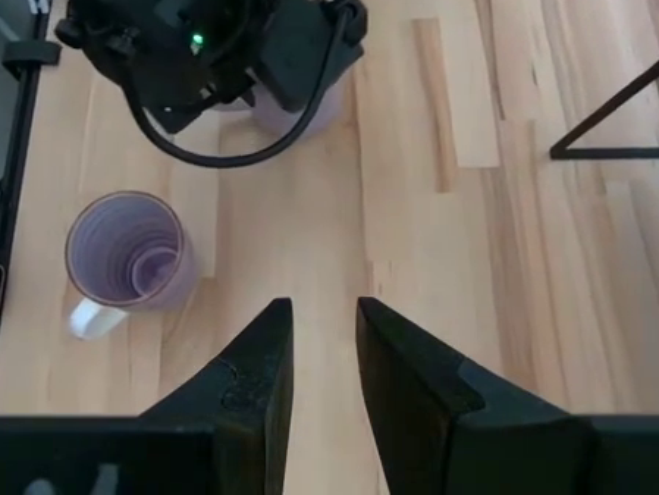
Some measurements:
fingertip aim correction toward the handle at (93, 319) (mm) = left: 149, then down: 124
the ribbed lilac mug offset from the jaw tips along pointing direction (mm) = 290
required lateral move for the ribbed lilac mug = left
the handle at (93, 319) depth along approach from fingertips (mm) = 205
